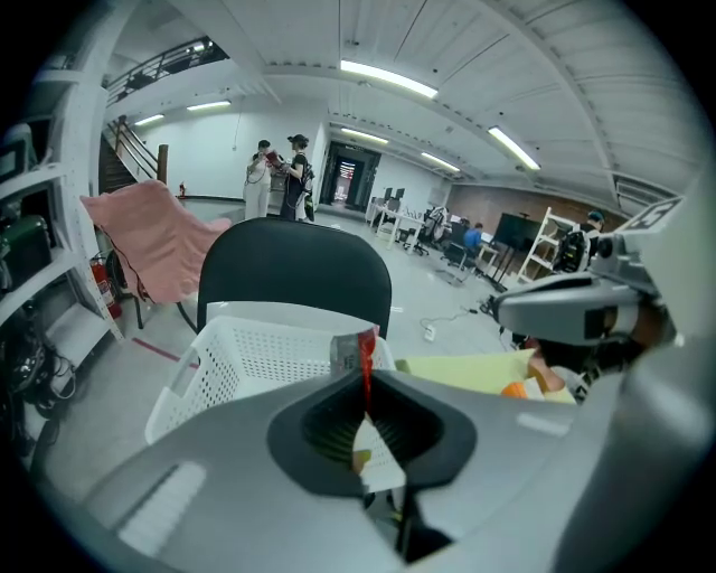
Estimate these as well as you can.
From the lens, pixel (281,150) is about 2.8 metres away.
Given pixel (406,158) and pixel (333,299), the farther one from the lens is pixel (406,158).
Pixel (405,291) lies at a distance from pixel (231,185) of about 4.3 metres.
